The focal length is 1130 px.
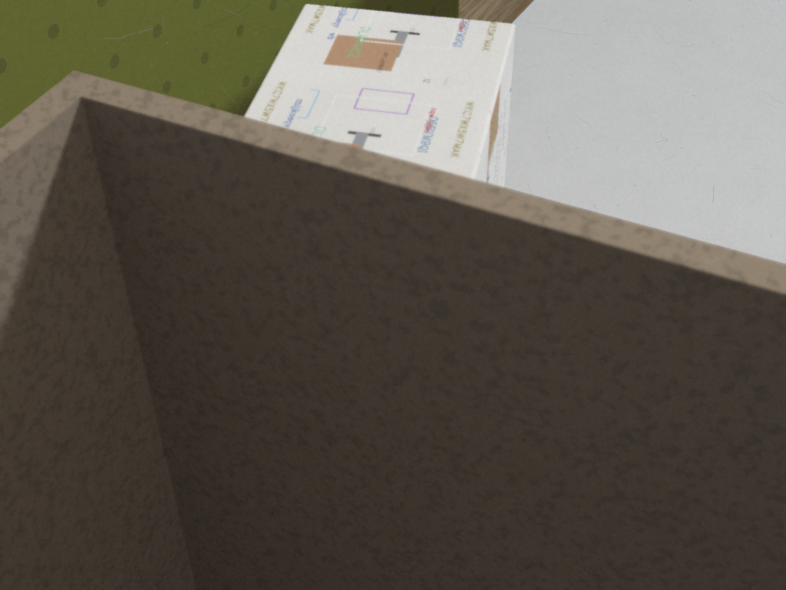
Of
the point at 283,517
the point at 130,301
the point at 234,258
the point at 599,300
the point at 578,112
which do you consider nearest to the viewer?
the point at 599,300

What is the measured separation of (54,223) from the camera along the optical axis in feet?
0.818

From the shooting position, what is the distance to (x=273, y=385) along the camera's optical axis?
282 mm

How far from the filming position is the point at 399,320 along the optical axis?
246mm

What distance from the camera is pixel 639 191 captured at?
0.575 metres

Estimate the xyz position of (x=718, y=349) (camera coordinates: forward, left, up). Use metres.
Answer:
(0.212, -0.061, -0.010)

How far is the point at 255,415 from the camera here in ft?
0.965

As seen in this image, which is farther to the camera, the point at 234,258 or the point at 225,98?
the point at 225,98

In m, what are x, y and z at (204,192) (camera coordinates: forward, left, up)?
(0.247, 0.041, 0.022)

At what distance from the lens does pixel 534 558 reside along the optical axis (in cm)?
28.0

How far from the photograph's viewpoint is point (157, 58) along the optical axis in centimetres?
86.6

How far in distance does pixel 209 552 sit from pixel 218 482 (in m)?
0.041

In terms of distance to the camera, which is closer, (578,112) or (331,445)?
(331,445)

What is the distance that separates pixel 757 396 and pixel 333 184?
9.2 cm

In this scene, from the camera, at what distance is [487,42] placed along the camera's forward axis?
0.318m

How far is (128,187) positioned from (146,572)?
13.5 cm

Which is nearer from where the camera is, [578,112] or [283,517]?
[283,517]

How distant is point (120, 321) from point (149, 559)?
8.9cm

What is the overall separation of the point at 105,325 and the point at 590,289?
0.126 m

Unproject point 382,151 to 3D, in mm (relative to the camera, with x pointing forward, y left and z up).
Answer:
(281, 3, 35)

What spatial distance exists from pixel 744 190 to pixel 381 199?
15.57 inches

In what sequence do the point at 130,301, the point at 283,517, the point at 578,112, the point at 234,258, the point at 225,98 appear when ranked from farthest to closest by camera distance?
the point at 225,98 > the point at 578,112 > the point at 283,517 > the point at 130,301 > the point at 234,258

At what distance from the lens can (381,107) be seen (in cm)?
29.5
